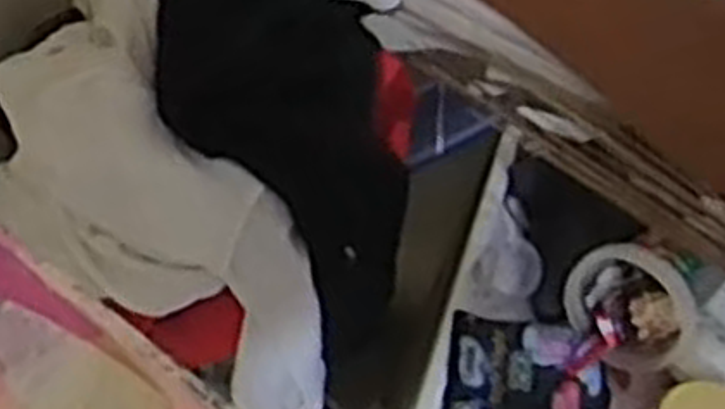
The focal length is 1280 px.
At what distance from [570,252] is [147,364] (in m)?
0.755

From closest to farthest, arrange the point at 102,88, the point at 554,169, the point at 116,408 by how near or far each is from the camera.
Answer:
the point at 116,408
the point at 102,88
the point at 554,169

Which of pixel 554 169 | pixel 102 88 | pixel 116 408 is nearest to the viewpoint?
pixel 116 408

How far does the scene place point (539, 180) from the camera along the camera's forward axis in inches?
51.95

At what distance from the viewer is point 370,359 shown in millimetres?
2213

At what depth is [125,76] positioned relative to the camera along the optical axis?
1156mm

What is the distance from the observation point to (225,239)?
118.8 centimetres

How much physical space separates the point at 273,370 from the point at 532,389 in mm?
297

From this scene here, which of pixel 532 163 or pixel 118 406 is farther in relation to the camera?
pixel 532 163

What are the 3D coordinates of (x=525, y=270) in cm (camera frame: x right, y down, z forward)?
(16.4, 6.6, 132.6)

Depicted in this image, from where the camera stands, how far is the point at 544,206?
131.6 cm

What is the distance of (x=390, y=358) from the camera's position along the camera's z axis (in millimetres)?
2207

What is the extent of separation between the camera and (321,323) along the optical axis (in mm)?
1379

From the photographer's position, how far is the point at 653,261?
4.036 feet

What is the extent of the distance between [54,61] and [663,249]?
594 millimetres

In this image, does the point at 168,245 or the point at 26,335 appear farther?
the point at 168,245

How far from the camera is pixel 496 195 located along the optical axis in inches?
53.60

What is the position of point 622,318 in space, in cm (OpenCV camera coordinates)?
(25.1, 11.0, 128.3)

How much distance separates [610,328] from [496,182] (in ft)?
0.641

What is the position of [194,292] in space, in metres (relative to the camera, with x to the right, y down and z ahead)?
(-0.160, 0.084, 1.213)

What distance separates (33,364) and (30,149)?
0.621m

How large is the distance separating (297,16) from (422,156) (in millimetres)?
219

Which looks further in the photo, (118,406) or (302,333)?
(302,333)
